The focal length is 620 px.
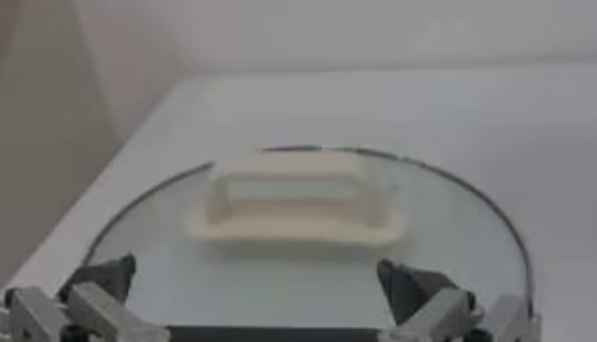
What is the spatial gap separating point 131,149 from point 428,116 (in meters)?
0.275

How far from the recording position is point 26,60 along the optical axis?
74.4cm

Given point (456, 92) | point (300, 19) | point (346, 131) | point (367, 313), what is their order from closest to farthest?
1. point (367, 313)
2. point (346, 131)
3. point (456, 92)
4. point (300, 19)

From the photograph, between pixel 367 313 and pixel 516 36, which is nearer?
pixel 367 313

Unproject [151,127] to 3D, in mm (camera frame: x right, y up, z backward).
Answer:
(-146, 43, -596)

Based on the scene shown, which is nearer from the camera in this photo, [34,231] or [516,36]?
[516,36]

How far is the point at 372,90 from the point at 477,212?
24.1cm

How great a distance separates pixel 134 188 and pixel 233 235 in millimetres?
146

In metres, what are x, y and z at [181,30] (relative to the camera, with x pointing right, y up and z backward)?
(-0.138, 0.165, -0.702)

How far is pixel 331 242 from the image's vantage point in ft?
1.320

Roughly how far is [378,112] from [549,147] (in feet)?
0.494

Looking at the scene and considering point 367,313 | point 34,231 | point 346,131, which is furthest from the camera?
point 34,231

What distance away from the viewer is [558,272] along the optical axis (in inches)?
14.66

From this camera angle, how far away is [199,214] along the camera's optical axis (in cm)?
39.8

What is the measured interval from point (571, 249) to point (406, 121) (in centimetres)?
20.8

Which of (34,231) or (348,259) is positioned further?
(34,231)

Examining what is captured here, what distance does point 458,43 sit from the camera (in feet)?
2.201

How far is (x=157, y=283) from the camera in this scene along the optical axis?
38.4 cm

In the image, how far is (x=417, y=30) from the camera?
0.670 m

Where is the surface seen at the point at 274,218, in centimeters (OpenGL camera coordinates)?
(-1.6, -2.9, -38.9)

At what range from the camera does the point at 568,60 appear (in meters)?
0.664

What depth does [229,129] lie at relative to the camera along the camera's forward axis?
0.582m

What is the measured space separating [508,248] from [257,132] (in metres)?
0.255
